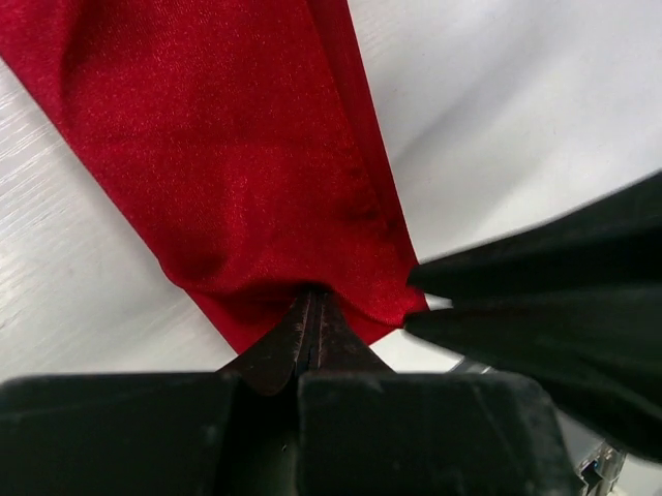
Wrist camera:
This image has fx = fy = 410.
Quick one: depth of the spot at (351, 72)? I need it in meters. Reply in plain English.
Relative to the camera, the spot at (351, 72) sits at a depth of 0.133m.
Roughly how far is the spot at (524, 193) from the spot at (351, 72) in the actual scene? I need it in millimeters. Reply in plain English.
As the crow flies, the spot at (524, 193) to the spot at (351, 72) is 149mm.
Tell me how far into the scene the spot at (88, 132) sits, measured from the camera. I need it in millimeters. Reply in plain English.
Seen from the camera, the spot at (88, 132) lies at a depth of 107mm.
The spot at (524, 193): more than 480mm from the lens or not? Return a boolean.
false
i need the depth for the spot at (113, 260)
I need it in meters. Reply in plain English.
From where the picture was taken, the spot at (113, 260) is about 0.131m away.
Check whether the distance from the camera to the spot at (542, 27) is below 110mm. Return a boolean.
false
